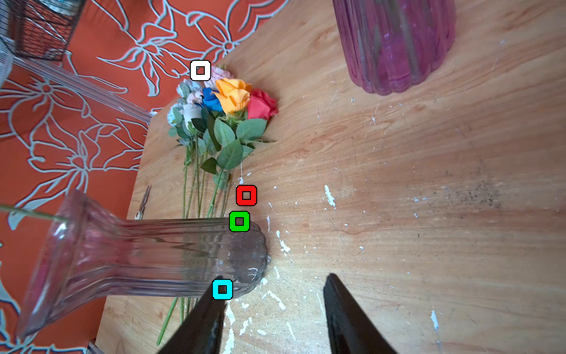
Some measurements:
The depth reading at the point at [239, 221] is 280 millimeters.
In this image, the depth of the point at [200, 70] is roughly 633 millimeters.
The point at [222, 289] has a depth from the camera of 88 millimeters.
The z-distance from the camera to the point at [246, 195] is 348 millimeters.
